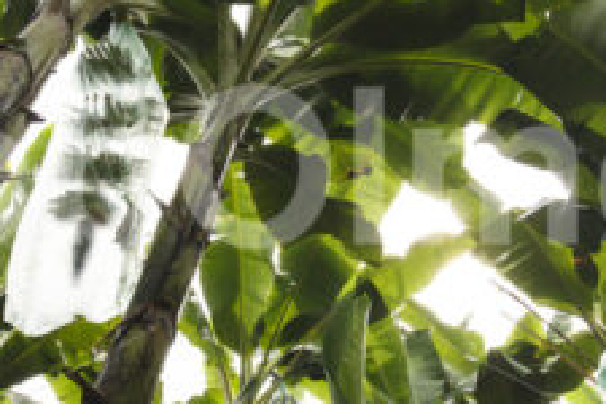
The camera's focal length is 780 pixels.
- dist the spot at pixel (459, 60) to the blue plastic bag over banana bunch @ (90, 189): 2.4 m
- dist the spot at pixel (44, 232) to the spot at pixel (434, 1): 2.4 m
- depth at the spot at pixel (434, 1): 4.2 m
- depth reading for the blue plastic bag over banana bunch @ (90, 189): 3.0 m
- more remote of the spot at pixel (459, 60) and the spot at pixel (47, 222): the spot at pixel (459, 60)
- sensor-to-spot at pixel (44, 232) distance: 2.8 m
